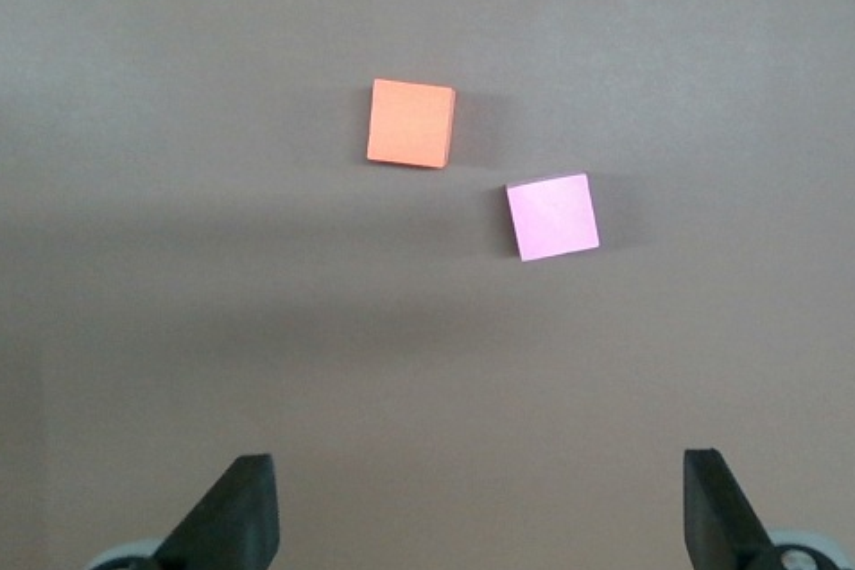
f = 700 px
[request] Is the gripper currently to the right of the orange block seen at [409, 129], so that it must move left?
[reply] Yes.
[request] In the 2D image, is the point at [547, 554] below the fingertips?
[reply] Yes.
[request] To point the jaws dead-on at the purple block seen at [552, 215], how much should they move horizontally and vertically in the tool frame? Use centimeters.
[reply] right 3.4, then up 1.0
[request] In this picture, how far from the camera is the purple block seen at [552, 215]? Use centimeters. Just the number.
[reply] 54.0
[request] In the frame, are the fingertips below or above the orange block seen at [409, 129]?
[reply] Below.
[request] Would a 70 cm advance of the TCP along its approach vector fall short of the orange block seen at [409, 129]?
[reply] No.
